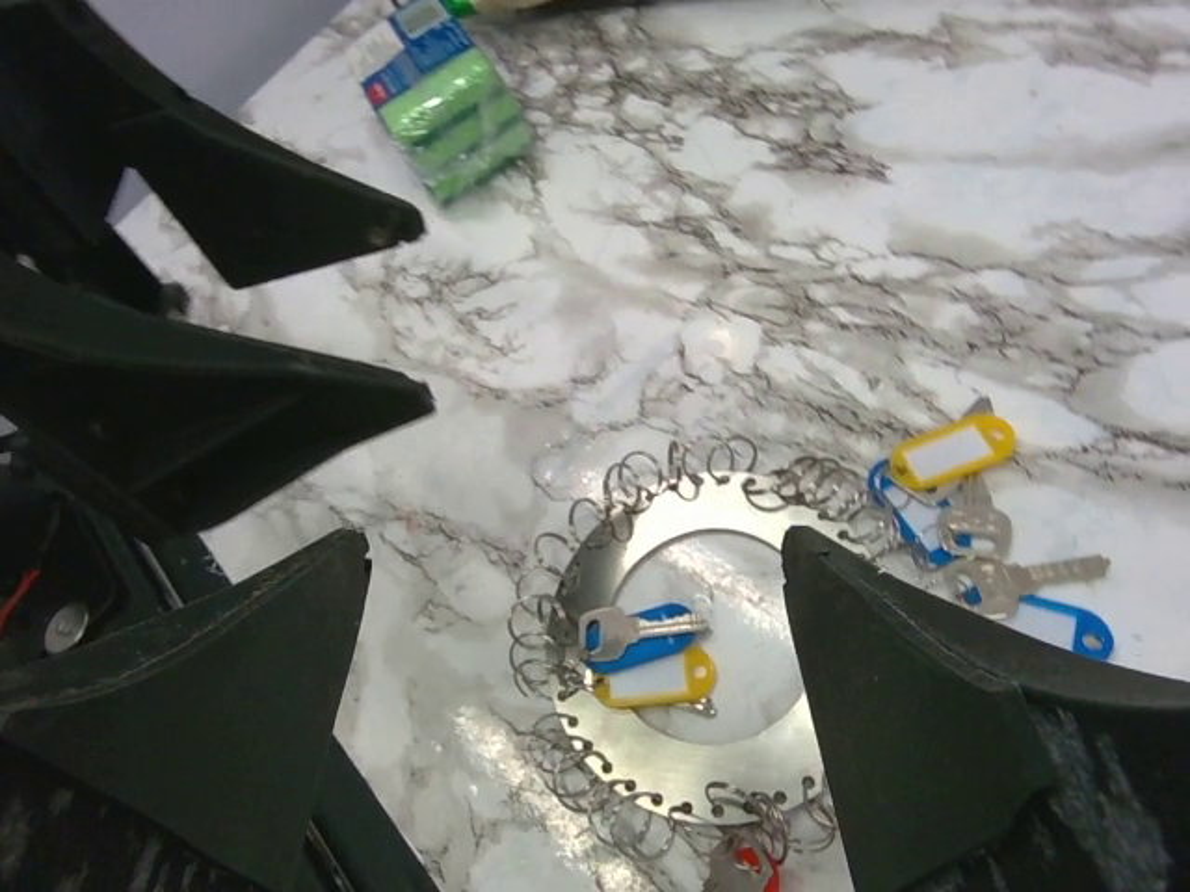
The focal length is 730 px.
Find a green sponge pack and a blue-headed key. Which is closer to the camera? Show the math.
Green sponge pack: pixel (436, 91), depth ≈ 42.6 cm
Blue-headed key: pixel (618, 640), depth ≈ 29.6 cm
Compare the depths: 29.6 < 42.6
Answer: blue-headed key
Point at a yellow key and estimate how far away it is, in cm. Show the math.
Location: (973, 445)
Opposite edges: (891, 476), (1012, 429)
Size in pixels = √((1012 − 891)² + (476 − 429)²) = 130 px
Physical size ≈ 5.0 cm
Distance from the camera = focal length × physical size / size in pixels = 730 × 5.0 / 130 = 28.1 cm
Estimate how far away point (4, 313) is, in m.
0.144
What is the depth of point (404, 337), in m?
0.434
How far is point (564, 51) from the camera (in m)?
0.511
